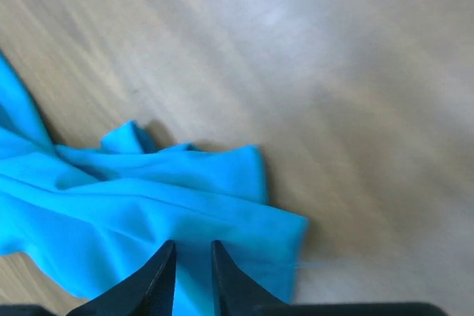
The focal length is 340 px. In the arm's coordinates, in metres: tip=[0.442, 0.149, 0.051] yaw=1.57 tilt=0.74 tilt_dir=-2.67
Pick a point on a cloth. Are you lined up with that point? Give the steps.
Cloth: at (90, 213)
Spot straight below the gripper: (201, 241)
Offset right in the picture ≈ -0.060 m
Offset up in the picture ≈ 0.010 m
Picture right, in the arm's axes = (cos(yaw), sin(yaw)) = (cos(1.57), sin(1.57)) = (0.001, 1.000)
Picture up, in the arm's axes = (-sin(yaw), cos(yaw)) = (-1.000, 0.001)
Move = offset right × picture right + offset up × picture up = -0.060 × (0.001, 1.000) + 0.010 × (-1.000, 0.001) = (-0.010, -0.060) m
Goal = tip + move = (0.442, 0.149) + (-0.010, -0.060) = (0.432, 0.089) m
Distance to move = √((-0.010)² + (-0.060)²) = 0.061 m
Lined up (within 0.02 m)? 0.061 ≥ 0.02, so no
